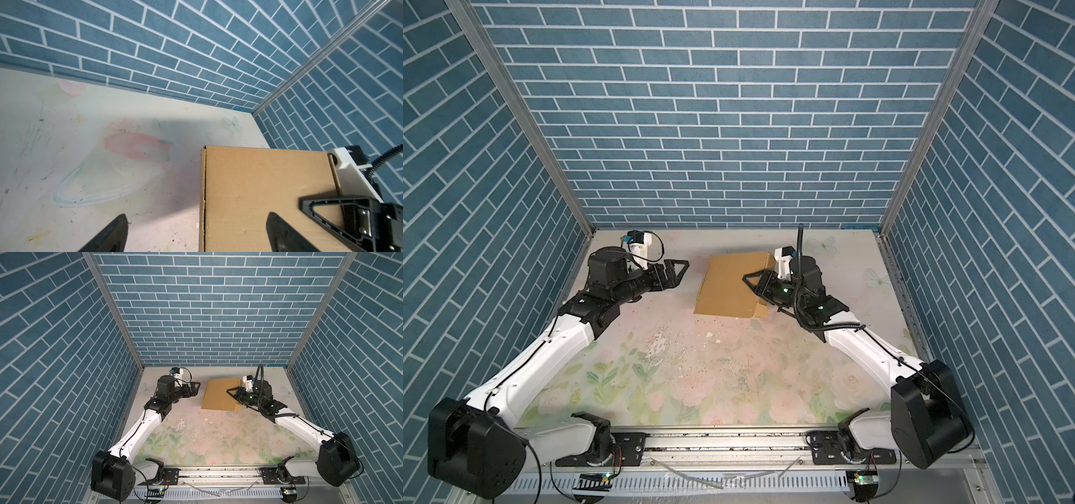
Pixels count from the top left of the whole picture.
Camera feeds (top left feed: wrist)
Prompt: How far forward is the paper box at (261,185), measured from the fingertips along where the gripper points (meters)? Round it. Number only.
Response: 0.09

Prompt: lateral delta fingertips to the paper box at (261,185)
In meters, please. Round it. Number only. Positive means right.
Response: 0.10

